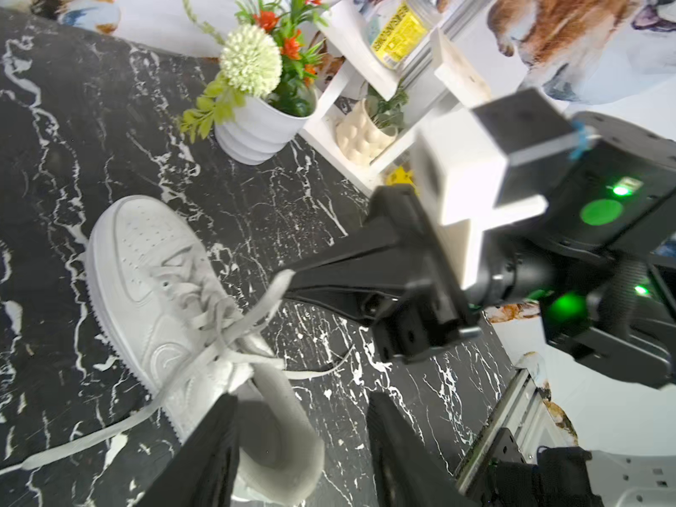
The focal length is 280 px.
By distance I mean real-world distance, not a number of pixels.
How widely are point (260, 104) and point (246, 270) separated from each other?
18.4 cm

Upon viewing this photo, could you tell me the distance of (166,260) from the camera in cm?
22.8

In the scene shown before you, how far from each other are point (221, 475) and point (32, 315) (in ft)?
0.835

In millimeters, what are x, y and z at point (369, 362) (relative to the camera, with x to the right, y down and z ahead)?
(43, 146, 417)

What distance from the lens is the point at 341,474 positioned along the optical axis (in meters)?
0.327

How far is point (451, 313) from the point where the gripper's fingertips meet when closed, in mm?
98

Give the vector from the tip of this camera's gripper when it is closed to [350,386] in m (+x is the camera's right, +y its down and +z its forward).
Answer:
(0.026, 0.115, 0.286)

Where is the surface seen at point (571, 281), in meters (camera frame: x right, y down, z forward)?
(0.154, 0.017, 0.210)

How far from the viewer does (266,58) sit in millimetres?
276

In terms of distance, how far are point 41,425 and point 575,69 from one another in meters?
0.894

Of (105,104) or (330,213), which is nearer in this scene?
(105,104)

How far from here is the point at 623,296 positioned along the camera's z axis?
188mm

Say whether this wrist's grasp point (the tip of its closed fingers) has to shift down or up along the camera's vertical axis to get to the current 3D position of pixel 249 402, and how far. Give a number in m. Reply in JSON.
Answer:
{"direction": "down", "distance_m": 0.073}

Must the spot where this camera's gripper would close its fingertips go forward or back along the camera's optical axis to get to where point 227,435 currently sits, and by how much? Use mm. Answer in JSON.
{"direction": "back", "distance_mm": 18}

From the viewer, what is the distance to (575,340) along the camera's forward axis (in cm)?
20.2

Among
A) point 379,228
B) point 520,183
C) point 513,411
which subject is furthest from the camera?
point 513,411

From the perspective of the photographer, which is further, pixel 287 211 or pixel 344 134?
pixel 344 134

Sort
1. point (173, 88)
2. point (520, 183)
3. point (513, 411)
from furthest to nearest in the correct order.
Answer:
point (513, 411), point (173, 88), point (520, 183)

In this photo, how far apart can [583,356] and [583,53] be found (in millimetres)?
626

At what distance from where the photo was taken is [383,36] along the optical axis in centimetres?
43.6

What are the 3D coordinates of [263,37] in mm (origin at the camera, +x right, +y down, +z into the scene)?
(-74, -200, 269)

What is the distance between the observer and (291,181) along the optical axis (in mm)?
461

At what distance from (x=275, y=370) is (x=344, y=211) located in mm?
333

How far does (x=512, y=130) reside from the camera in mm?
109

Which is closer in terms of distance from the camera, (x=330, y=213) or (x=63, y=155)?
(x=63, y=155)

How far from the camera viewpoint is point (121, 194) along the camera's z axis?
0.283m

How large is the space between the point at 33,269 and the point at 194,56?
0.405 meters
